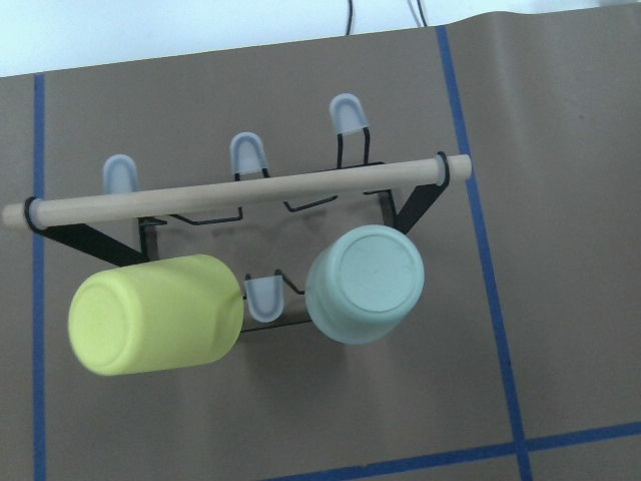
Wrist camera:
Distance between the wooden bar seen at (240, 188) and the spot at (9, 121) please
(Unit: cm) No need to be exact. approx 34 centimeters
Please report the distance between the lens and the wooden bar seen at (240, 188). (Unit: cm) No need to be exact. I'd say 25 centimeters.
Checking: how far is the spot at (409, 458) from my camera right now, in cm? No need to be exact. About 39 centimeters from the camera.
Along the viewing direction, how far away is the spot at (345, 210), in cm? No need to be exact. The camera is 43 centimeters from the spot at (345, 210).
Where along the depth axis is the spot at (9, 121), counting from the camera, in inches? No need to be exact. The depth is 18 inches.
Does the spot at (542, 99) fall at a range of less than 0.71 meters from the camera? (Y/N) Y
